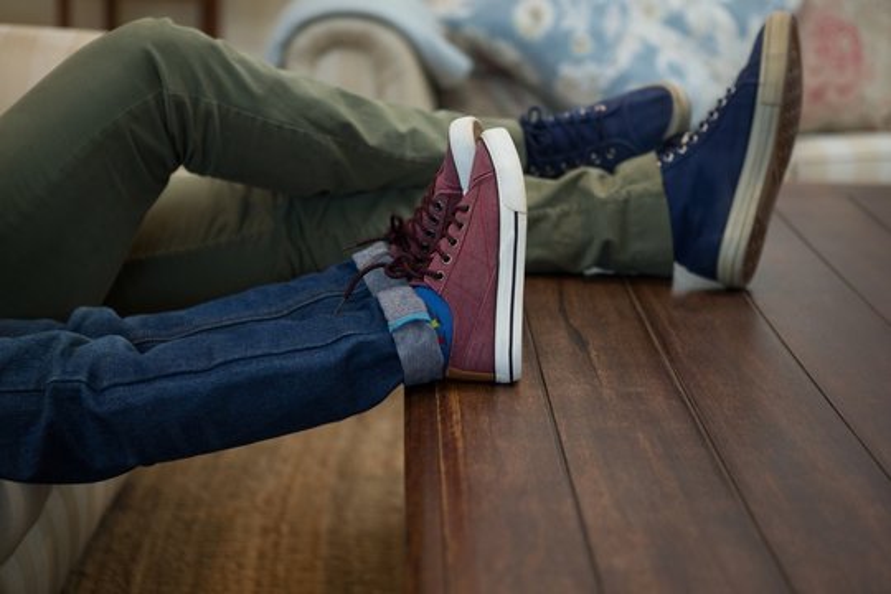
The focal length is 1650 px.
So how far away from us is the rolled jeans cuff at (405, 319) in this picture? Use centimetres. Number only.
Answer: 139.5
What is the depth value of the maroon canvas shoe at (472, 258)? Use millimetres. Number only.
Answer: 1414
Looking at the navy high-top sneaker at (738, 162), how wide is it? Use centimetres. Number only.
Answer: 10.9
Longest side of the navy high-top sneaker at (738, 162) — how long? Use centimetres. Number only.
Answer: 26.9
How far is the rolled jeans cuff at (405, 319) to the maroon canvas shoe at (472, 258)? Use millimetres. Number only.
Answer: 80
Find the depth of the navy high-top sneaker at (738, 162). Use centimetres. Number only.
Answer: 160.8
